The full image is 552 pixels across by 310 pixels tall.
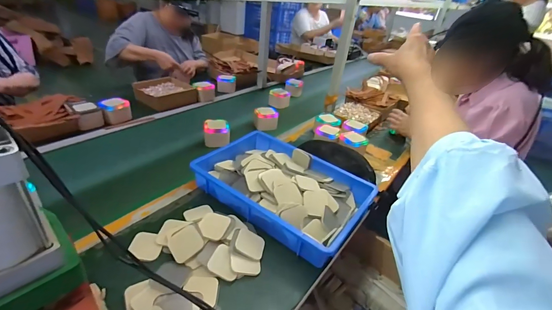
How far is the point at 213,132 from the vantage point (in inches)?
39.08

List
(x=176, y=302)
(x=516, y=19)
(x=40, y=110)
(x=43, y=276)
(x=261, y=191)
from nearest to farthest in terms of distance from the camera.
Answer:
(x=43, y=276), (x=176, y=302), (x=261, y=191), (x=516, y=19), (x=40, y=110)

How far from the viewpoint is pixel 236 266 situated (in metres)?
0.584

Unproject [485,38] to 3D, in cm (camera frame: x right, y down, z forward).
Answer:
(71.7, -39.8, 95.5)

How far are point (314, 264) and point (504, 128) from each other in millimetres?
739

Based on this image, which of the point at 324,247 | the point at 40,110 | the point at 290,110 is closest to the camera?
the point at 324,247

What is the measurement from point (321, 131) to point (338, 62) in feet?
1.347

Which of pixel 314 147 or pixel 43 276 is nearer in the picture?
pixel 43 276

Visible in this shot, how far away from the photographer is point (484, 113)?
88.9 centimetres

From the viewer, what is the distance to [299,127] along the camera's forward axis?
1.213 meters

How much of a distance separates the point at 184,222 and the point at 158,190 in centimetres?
26.3

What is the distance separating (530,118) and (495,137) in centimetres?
13.7

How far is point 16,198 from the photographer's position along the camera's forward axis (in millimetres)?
256

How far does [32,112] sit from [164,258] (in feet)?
2.612

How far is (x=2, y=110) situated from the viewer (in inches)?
37.49

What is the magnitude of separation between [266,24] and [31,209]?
1413 millimetres

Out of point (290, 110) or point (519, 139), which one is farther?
point (290, 110)

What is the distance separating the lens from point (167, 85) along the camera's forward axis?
4.508ft

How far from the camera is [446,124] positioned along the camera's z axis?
31.3 centimetres

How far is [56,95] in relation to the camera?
3.291 ft

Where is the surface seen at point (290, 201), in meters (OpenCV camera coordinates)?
(0.037, 0.115, 0.687)

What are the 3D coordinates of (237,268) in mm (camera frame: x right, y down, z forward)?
(-79, 237, 582)

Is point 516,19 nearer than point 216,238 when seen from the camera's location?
No
